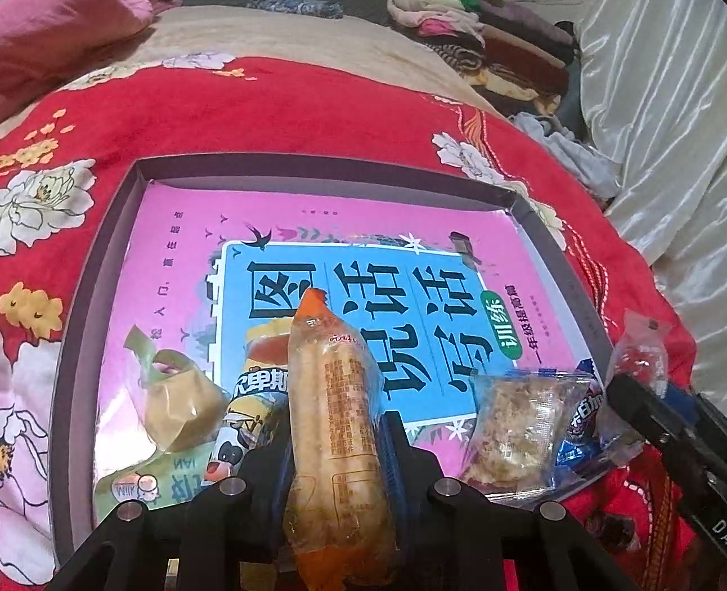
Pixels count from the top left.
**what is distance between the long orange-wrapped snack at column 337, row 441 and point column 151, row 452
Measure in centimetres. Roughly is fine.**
9

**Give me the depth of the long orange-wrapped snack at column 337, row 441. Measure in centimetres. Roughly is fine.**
9

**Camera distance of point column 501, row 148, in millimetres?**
445

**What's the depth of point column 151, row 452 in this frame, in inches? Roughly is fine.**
4

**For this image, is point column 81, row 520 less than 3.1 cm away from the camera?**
no

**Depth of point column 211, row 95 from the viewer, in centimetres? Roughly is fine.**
31

